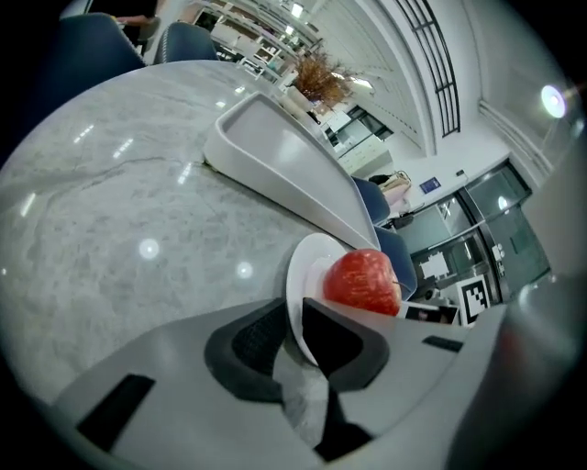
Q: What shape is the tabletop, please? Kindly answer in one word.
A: Round
Q: What's the z-distance of the apple seen at (362, 281) from the camera? Measure in metres.
A: ~0.10 meters
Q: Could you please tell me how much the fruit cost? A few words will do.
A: The photo can't tell.
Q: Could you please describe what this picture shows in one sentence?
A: A gripper's dark fingers are at the edge of a white plate holding a red apple, beside a pale tray on a marbled grey table in a bright indoor room with blue chairs.
